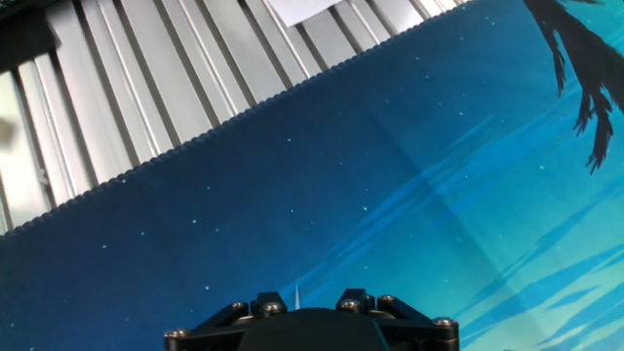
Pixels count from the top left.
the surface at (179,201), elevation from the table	0.0 inches
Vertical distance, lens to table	14.5 inches
